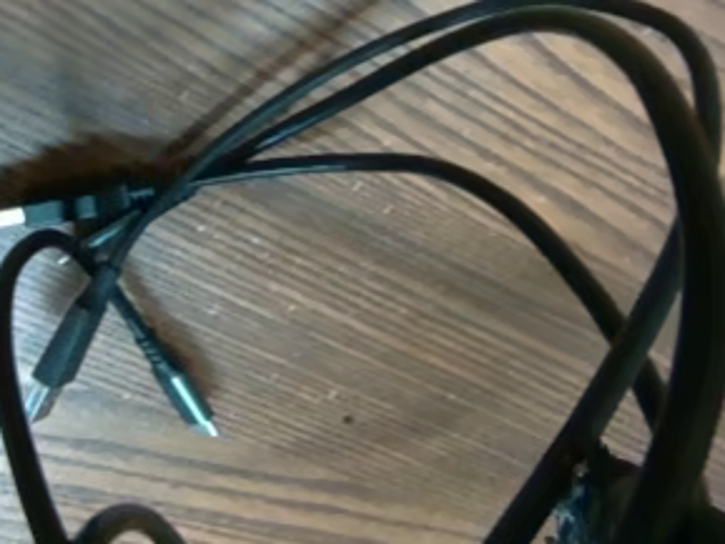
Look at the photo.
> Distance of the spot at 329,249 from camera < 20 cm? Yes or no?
no
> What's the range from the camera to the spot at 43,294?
~23.2 cm
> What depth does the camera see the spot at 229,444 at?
~28.0 cm
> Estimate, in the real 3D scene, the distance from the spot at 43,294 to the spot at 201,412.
~6.7 cm
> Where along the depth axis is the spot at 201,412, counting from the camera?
~26.7 cm
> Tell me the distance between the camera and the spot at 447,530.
~33.0 cm
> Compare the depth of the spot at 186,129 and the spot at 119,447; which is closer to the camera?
the spot at 186,129
